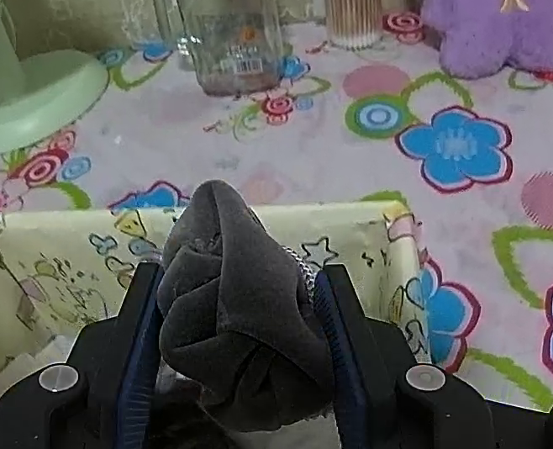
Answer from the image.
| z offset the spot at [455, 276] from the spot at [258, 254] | 0.168 m |
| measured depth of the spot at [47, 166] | 0.402 m |
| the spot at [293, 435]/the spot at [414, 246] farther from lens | the spot at [293, 435] |
